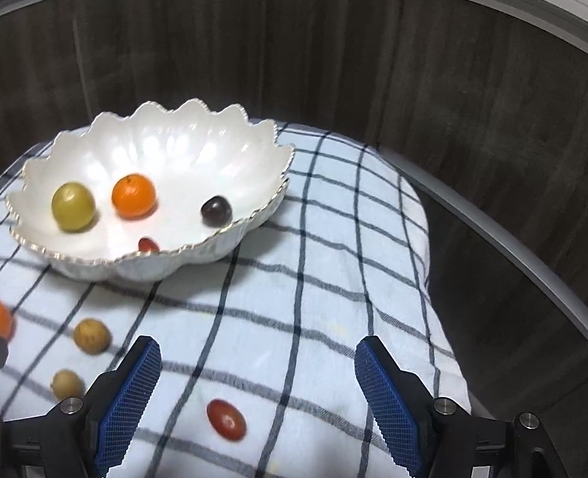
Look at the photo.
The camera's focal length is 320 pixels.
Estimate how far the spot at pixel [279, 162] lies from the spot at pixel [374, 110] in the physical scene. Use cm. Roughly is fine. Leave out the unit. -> 35
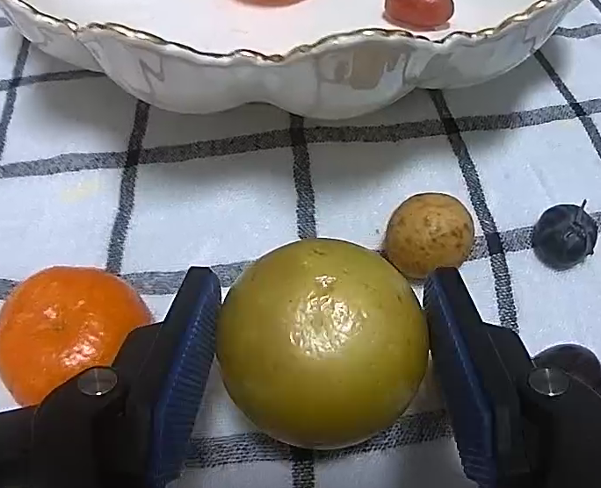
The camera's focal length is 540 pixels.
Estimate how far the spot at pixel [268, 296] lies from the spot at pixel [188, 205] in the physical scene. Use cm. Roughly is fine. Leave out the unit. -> 8
